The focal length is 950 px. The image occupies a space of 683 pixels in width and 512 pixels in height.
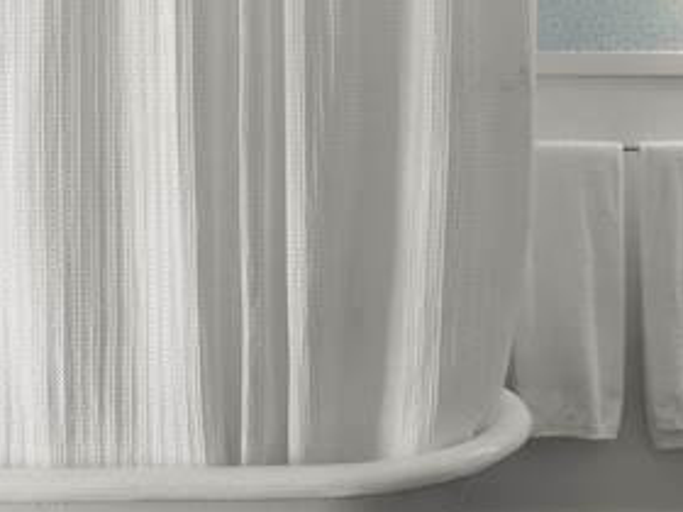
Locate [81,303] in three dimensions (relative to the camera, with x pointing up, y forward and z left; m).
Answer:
(-0.05, 1.15, 0.30)

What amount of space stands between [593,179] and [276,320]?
3.91ft

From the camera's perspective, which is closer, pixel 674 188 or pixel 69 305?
pixel 69 305

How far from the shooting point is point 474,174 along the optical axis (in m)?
1.13

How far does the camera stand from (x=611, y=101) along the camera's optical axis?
7.22 ft

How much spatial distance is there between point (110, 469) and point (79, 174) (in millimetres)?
344

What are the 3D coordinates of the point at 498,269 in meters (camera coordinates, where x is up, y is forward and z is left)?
(-0.02, 1.16, -0.20)

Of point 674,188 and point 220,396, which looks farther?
point 674,188

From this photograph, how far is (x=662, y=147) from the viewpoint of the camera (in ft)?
6.89

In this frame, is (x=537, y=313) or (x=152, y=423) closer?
(x=152, y=423)

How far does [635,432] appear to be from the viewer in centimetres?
223

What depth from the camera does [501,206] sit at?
1155 mm

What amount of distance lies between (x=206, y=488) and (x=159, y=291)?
232mm

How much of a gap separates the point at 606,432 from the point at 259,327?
1.26m

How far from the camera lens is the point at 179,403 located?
1.14 m

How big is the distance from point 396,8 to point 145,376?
525mm

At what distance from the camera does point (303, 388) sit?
112cm

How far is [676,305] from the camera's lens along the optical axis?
6.91ft

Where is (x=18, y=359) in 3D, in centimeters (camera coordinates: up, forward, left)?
(-12, 117, 37)

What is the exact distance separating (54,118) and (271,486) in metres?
0.49

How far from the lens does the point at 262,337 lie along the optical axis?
113cm
